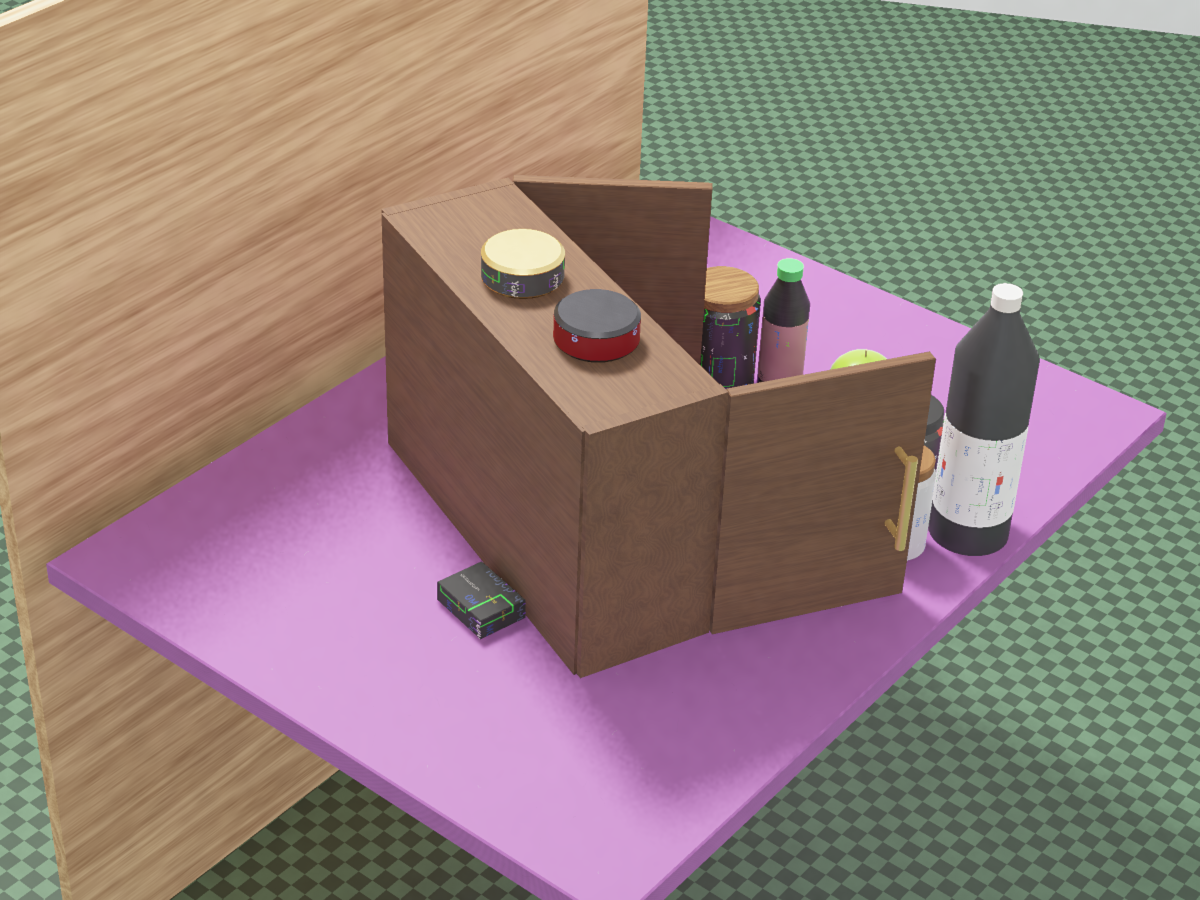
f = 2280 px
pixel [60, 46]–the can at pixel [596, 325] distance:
0.58 meters.
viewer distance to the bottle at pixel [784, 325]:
2.63 meters.
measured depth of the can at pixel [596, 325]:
2.19 meters.
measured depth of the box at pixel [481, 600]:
2.34 meters.
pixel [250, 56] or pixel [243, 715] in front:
Pixel [250, 56].
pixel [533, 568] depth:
2.31 meters.
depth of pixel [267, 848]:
2.97 meters.
